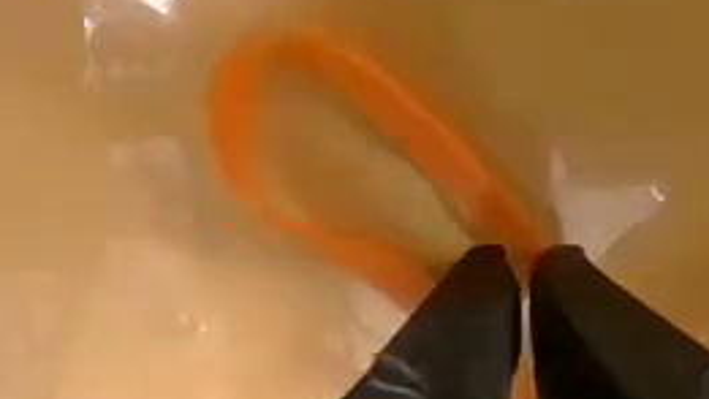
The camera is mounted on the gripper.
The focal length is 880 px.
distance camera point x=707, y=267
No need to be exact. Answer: Point x=707, y=267 sits about 11 cm away.
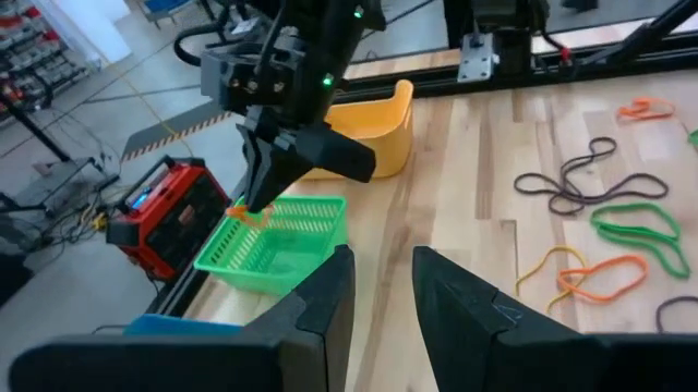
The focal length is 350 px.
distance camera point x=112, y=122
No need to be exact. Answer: Point x=112, y=122 sits about 352 cm away.
